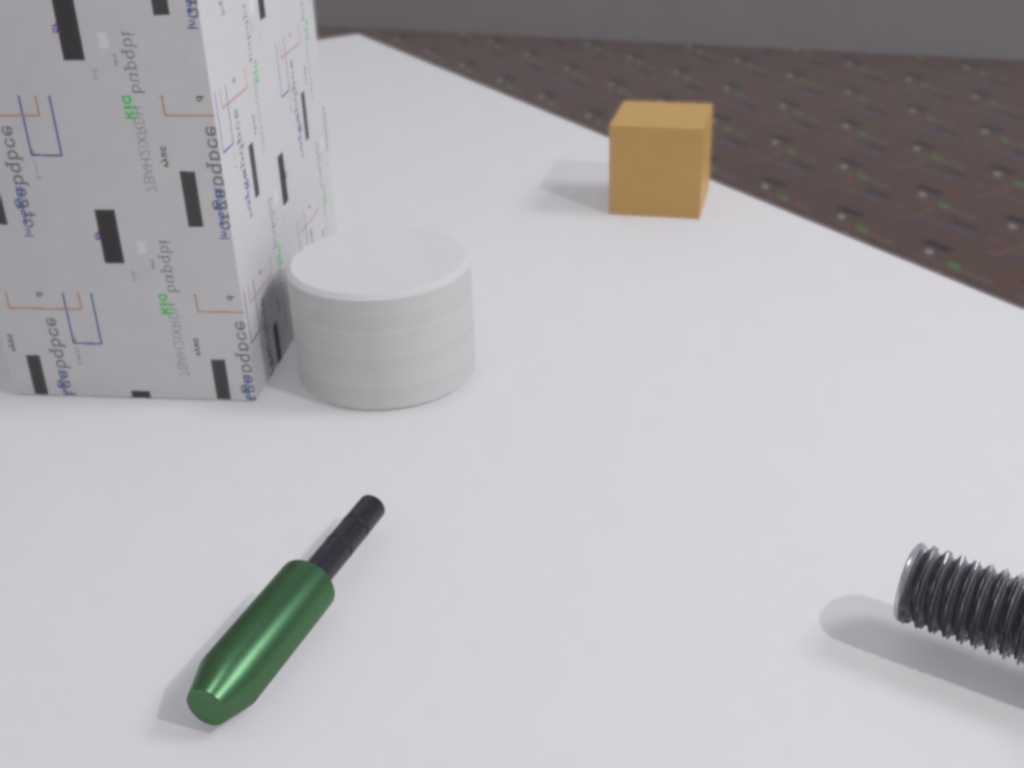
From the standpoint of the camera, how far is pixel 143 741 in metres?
0.212

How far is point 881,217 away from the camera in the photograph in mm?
2241

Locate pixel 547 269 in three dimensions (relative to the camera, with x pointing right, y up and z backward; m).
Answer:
(0.012, 0.037, -0.395)

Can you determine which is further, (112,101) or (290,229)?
(290,229)

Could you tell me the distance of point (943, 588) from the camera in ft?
0.715

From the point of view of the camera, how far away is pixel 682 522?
266 millimetres

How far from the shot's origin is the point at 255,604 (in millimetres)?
226

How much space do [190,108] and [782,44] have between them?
11.122 feet

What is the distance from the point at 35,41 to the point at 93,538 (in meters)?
0.116

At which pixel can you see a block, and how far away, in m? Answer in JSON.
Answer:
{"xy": [659, 159], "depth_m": 0.424}

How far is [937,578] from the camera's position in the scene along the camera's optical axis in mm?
218

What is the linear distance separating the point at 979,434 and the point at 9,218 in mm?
246

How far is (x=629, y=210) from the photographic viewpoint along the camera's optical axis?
0.436 m

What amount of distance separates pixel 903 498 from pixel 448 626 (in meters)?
0.108

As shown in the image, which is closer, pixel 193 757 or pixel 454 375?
pixel 193 757

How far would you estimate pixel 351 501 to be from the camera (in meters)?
0.278

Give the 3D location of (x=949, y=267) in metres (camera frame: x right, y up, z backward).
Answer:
(0.732, 0.195, -2.025)

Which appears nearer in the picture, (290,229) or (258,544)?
(258,544)
